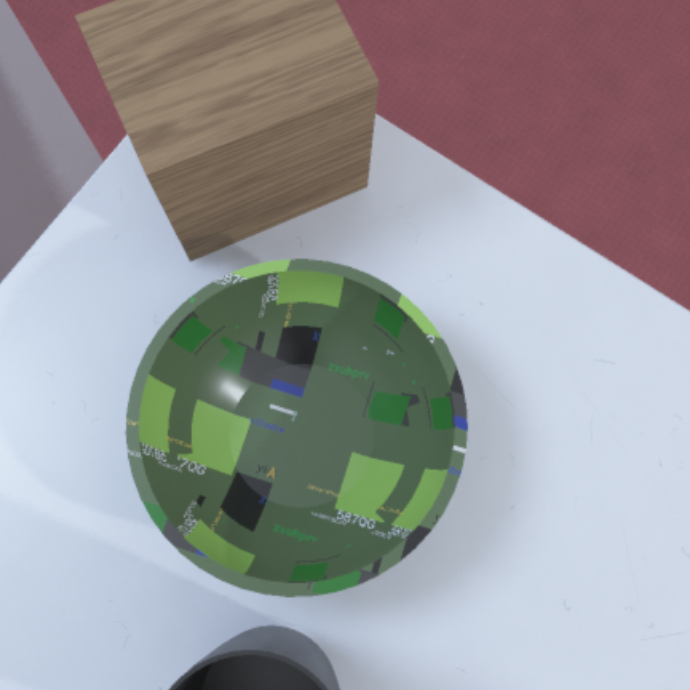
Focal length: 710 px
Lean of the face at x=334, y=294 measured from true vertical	24 degrees
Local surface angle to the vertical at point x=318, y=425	90 degrees
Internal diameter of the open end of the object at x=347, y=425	11.8 cm
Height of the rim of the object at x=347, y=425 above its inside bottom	4.1 cm
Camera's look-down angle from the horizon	75 degrees
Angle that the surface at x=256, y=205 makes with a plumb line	0 degrees
